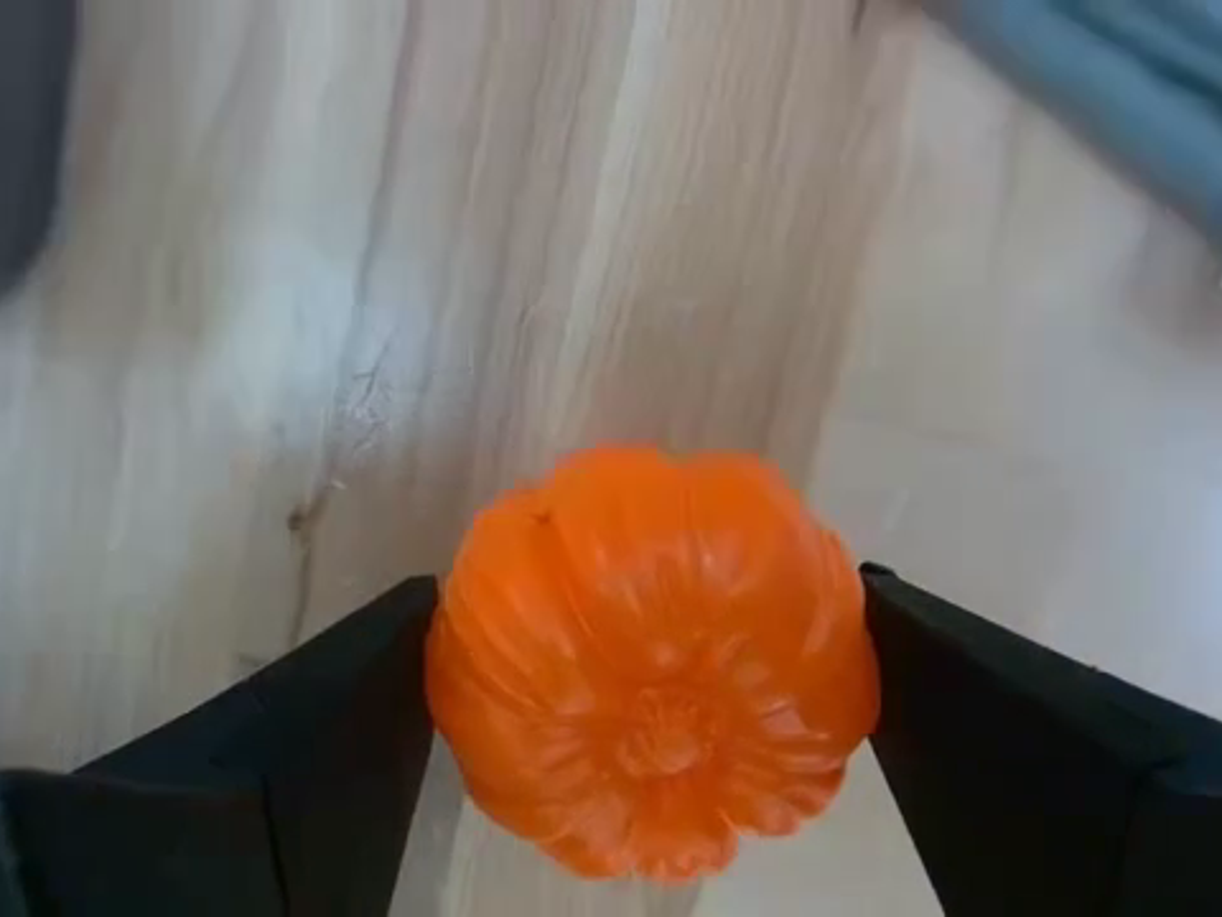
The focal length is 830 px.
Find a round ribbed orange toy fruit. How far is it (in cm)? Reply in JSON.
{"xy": [653, 666], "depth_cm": 8.0}
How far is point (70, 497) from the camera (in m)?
0.13
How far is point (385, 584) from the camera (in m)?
0.13
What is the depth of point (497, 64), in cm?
12.5
